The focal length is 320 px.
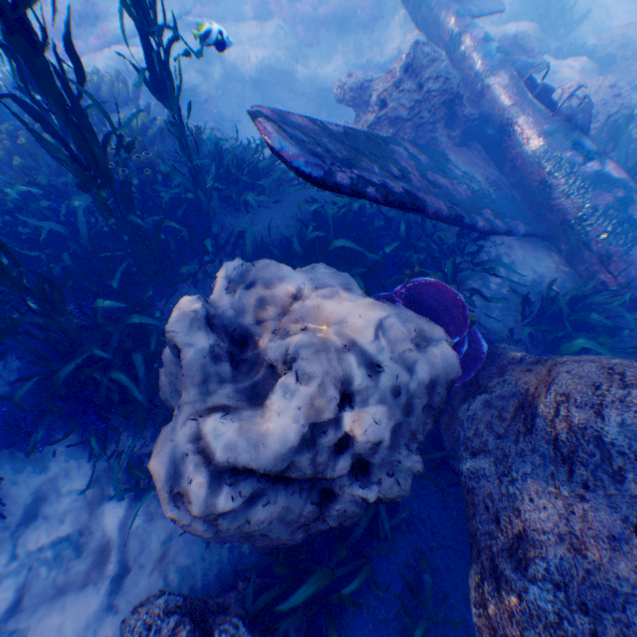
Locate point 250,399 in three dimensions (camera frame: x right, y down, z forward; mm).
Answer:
(-648, 771, 3025)

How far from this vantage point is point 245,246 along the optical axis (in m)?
5.69

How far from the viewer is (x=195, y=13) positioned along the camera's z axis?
45.9 ft

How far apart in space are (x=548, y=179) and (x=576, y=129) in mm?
989

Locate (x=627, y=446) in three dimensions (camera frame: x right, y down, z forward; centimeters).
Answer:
(265, 110, 273)

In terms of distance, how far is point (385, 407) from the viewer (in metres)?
2.57

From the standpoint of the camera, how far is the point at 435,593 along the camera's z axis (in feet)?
12.1

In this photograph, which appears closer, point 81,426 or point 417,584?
point 417,584

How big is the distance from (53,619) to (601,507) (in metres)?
5.71

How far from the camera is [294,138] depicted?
3.62 metres

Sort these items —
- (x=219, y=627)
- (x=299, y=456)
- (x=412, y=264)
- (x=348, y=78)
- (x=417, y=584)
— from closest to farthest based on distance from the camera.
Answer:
(x=299, y=456)
(x=219, y=627)
(x=417, y=584)
(x=412, y=264)
(x=348, y=78)

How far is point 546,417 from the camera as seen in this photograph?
10.6 ft

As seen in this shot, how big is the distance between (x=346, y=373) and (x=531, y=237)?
5696 mm

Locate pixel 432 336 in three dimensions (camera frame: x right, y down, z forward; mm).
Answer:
(1118, 181, 3125)

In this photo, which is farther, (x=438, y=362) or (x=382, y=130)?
(x=382, y=130)

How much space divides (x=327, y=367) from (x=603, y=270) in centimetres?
589

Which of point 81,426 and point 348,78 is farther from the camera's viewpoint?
point 348,78

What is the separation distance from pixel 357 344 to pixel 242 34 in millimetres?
17758

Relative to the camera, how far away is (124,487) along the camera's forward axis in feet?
14.1

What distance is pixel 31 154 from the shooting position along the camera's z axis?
18.5ft

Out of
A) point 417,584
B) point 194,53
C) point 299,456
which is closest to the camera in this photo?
point 299,456

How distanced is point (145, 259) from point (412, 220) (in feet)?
15.3

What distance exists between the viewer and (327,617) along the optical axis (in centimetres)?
324
